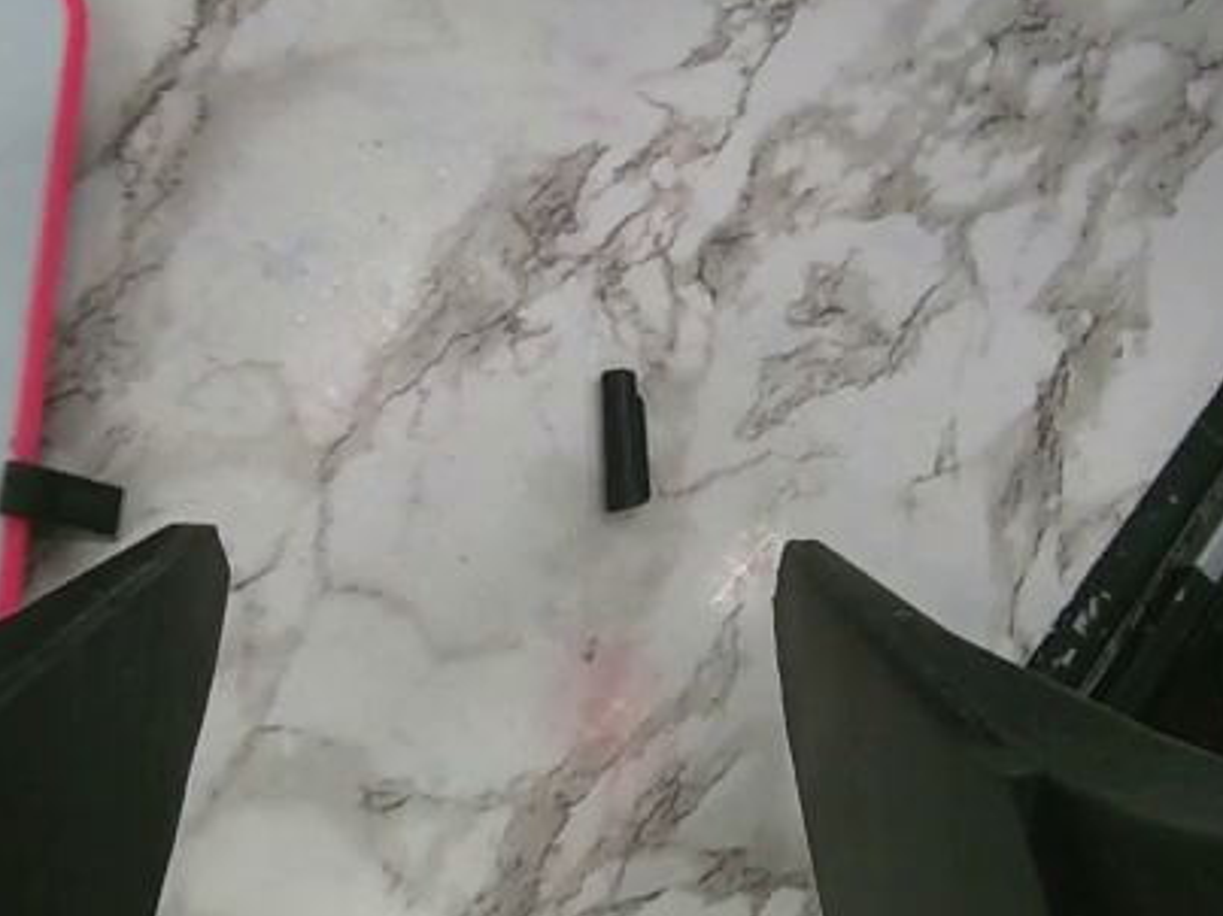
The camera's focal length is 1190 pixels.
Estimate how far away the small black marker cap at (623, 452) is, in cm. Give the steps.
True span ~ 4.1 cm
Opposite edges: (618, 370), (627, 509)
Span in the image = sqrt((627 - 618)**2 + (509 - 370)**2) = 139 px
Distance from the camera = focal length * true span / span in the image = 1190 * 4.1 / 139 = 35.1 cm
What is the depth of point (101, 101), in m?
0.338
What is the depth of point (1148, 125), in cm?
42.4
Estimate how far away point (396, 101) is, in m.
0.359
